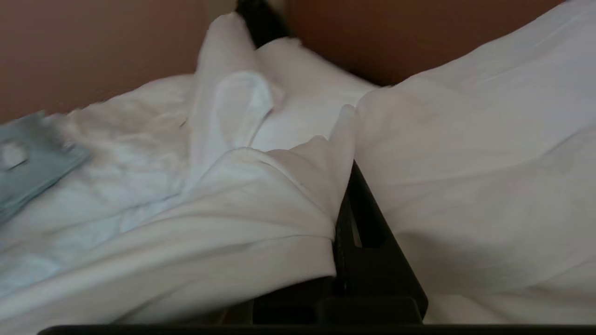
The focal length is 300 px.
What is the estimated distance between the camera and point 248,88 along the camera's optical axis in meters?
0.73

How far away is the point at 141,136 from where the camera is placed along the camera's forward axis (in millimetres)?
1028

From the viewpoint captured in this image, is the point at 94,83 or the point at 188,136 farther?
the point at 94,83

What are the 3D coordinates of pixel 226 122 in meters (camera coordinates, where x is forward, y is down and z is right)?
(0.763, -0.118, -0.186)

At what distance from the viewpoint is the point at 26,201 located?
89.4cm

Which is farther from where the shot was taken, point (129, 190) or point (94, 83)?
point (94, 83)

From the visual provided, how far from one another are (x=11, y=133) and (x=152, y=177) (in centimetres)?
48.6

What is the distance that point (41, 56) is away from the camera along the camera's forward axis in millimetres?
1745

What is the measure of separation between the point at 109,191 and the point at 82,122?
410 millimetres

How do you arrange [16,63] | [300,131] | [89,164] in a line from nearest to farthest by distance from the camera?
[300,131]
[89,164]
[16,63]

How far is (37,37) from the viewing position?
1.70m

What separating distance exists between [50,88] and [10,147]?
4.113ft

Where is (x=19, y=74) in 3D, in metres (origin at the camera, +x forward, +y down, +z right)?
(1.748, -0.560, -1.661)

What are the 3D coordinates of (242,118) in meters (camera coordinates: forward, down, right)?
(0.756, -0.126, -0.142)

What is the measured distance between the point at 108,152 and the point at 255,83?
0.59 m

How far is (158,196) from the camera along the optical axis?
941 millimetres

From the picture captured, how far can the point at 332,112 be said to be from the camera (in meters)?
0.70

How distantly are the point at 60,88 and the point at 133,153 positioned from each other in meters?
1.42

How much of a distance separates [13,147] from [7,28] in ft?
4.17

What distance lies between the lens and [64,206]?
92.1cm

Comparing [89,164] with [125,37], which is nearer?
[89,164]

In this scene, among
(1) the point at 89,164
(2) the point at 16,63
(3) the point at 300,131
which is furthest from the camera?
(2) the point at 16,63

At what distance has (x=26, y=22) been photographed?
1.65 m
